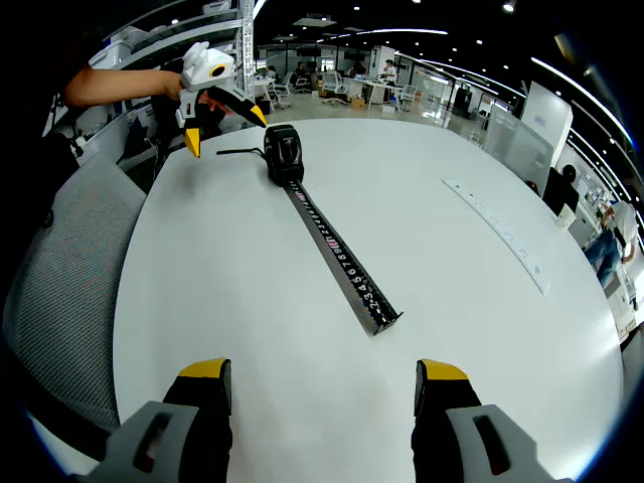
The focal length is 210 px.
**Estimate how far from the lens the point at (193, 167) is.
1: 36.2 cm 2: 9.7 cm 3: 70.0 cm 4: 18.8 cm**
1: 36.2 cm

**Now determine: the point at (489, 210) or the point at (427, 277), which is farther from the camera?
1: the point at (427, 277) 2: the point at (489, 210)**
2: the point at (489, 210)

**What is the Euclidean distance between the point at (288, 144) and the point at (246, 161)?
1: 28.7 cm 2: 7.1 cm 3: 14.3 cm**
3: 14.3 cm

